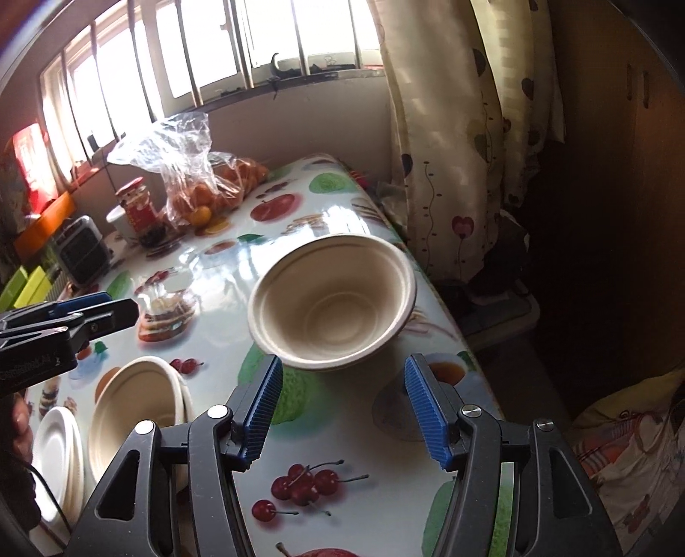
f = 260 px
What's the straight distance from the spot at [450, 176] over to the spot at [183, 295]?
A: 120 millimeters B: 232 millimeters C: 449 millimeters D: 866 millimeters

C

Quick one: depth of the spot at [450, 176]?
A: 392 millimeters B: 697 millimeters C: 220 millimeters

A

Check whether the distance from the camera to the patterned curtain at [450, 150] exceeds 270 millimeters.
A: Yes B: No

A

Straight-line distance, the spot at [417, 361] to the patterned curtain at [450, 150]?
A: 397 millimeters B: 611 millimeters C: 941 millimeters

A

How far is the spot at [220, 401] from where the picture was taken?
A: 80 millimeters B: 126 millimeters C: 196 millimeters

C

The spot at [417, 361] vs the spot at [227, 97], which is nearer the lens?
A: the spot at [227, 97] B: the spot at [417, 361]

B

